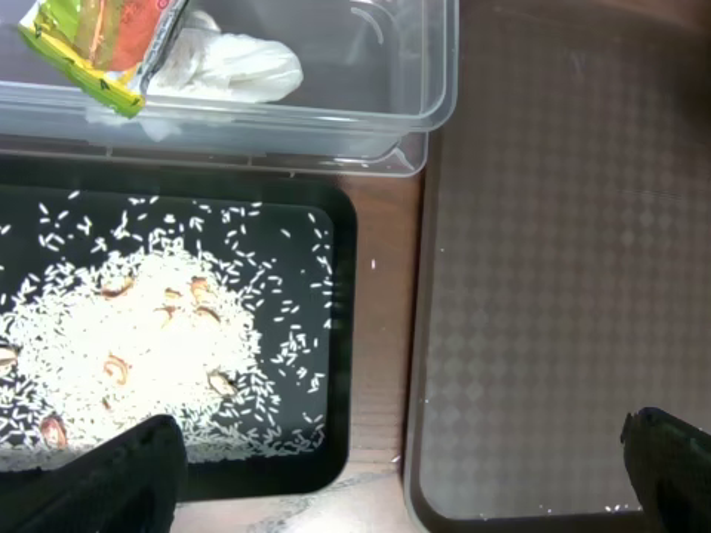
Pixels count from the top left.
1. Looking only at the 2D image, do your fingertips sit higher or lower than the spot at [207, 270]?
lower
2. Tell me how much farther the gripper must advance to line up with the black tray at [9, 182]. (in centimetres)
21 cm
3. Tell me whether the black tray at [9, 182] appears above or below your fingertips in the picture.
above
